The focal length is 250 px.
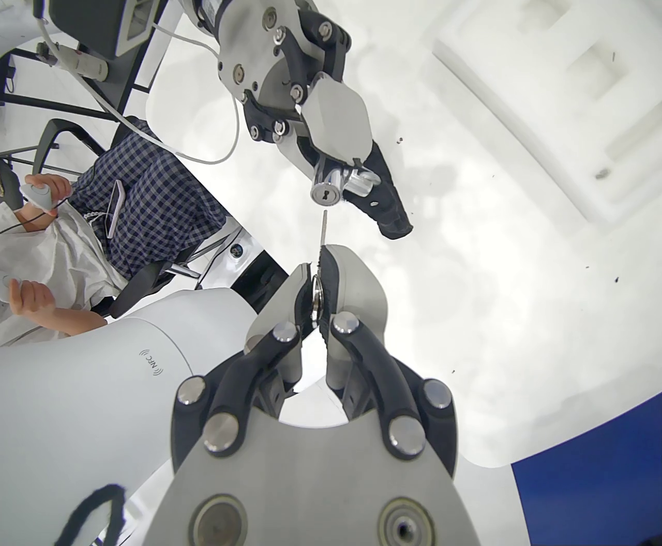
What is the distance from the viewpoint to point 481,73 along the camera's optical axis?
270 mm

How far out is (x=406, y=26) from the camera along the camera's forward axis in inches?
12.23

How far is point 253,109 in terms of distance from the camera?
0.164m

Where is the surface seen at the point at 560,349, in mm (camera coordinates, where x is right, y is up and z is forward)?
(357, -129, 340)

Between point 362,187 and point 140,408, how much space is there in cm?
34.6

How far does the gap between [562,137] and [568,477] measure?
51.3cm

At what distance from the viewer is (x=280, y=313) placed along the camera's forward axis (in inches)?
3.83

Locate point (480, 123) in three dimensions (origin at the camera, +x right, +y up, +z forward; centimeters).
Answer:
(21.1, 18.6, 31.2)

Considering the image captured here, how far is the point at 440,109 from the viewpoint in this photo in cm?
32.4

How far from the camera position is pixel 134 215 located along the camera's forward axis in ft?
1.986

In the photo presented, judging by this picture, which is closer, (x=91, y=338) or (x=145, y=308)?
(x=91, y=338)

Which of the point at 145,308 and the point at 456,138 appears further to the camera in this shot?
the point at 145,308

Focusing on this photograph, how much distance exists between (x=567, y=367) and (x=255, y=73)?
53.8 centimetres

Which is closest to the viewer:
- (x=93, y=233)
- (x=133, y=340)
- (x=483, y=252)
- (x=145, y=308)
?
(x=133, y=340)

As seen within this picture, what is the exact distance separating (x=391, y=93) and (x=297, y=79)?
0.272 meters

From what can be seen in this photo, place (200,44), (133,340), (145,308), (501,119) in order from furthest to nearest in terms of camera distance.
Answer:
(200,44) > (145,308) > (133,340) > (501,119)

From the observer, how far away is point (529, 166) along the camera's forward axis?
11.95 inches

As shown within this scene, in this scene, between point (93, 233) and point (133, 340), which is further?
point (93, 233)

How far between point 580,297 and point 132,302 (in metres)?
0.947

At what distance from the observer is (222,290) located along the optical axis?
497 millimetres

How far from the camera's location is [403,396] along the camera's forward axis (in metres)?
0.064

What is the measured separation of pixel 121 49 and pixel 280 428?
0.547 ft

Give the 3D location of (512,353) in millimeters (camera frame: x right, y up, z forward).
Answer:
(299, -141, 367)
